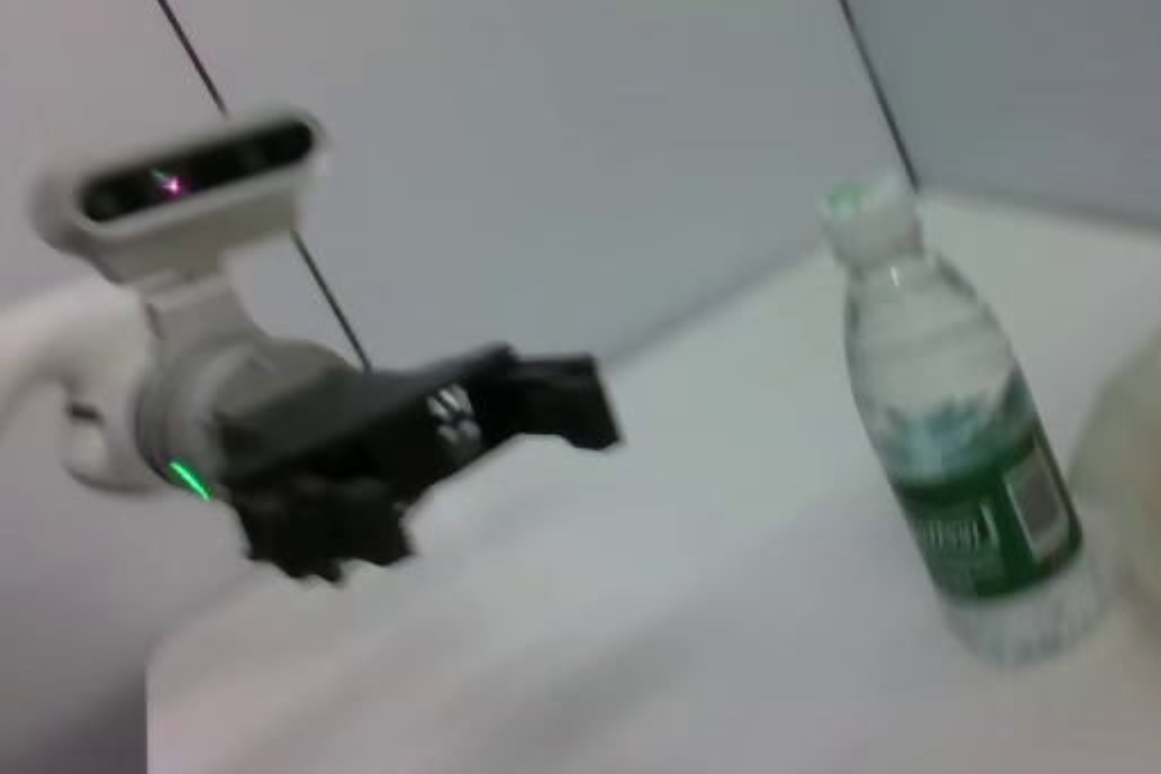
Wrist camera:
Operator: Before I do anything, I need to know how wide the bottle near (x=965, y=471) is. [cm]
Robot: About 5.9 cm
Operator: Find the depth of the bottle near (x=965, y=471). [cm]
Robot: About 47.4 cm
